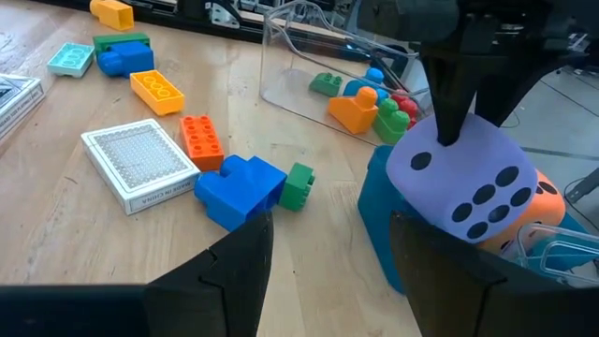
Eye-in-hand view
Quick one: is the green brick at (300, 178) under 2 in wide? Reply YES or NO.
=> YES
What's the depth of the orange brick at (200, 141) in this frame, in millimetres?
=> 300 mm
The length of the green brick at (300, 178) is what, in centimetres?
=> 4.4 cm
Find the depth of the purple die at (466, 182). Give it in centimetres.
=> 20.8 cm
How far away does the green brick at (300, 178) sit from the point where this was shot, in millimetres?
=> 277 mm
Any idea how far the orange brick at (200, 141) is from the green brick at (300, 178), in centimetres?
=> 10.8 cm
